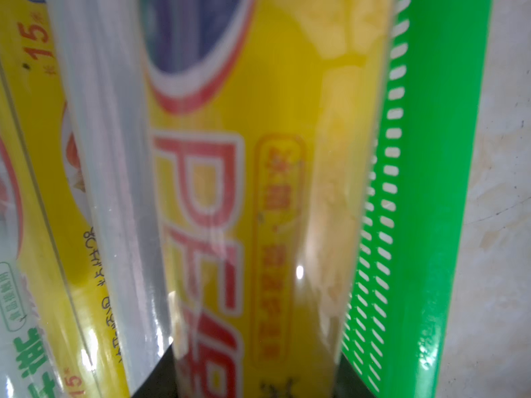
gripper lateral delta to the green basket at pixel (396, 318): right: 70 mm
forward distance from the fingertips along the gripper's pointing direction to the green basket at pixel (396, 318): 8 mm
